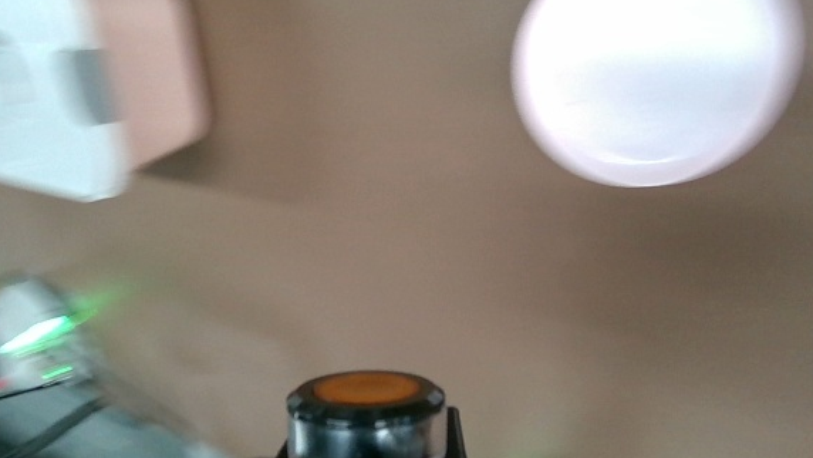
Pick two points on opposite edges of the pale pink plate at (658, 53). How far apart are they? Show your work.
Real span ≈ 20.6 cm
Opposite edges: (512, 56), (803, 56)
Span in the image = 803 − 512 = 291 px
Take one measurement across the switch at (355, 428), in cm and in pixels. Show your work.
Real span ≈ 3.4 cm
Opposite edges: (287, 428), (444, 428)
Span in the image = 444 − 287 = 157 px
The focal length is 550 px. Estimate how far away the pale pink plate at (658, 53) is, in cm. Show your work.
Depth = focal length × real span / span in the image = 550 × 20.6 / 291 = 38.9 cm
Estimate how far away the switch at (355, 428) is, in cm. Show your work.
Depth = focal length × real span / span in the image = 550 × 3.4 / 157 = 11.9 cm
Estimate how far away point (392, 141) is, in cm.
54.0
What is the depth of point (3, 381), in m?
1.067
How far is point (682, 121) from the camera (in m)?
0.416
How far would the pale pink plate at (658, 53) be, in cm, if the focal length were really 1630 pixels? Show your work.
Depth = focal length × real span / span in the image = 1630 × 20.6 / 291 = 115.4 cm
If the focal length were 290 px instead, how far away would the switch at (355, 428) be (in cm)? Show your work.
Depth = focal length × real span / span in the image = 290 × 3.4 / 157 = 6.3 cm
